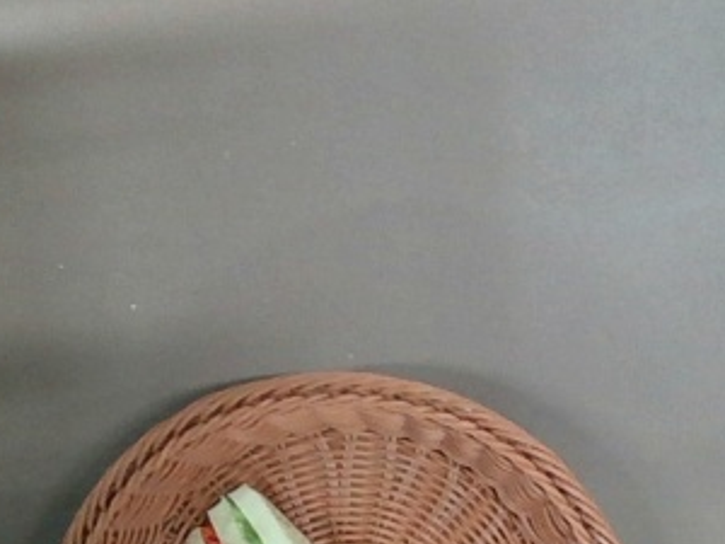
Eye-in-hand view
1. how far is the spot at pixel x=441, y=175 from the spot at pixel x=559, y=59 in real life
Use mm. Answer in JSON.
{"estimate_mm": 79}
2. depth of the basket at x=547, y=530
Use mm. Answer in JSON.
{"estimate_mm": 448}
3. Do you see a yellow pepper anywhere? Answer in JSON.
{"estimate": false}
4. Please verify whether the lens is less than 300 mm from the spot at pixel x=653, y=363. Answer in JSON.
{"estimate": false}
